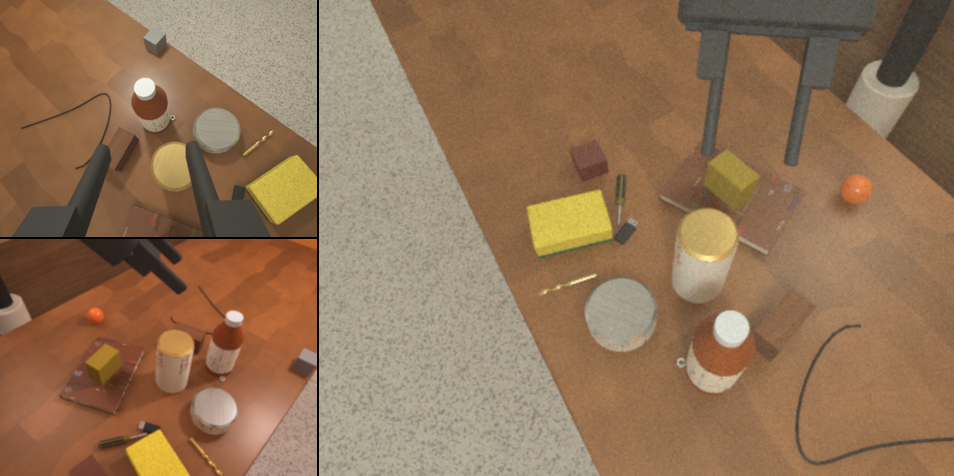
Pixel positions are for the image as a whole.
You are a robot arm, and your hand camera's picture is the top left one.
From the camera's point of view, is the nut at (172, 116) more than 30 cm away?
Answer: yes
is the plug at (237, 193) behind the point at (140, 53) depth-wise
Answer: no
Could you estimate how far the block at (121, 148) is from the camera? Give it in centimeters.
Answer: 35.7 cm
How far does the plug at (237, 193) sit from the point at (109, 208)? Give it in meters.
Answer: 0.236 m
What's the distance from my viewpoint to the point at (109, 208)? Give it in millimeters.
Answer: 367 mm
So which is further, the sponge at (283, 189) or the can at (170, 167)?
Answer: the sponge
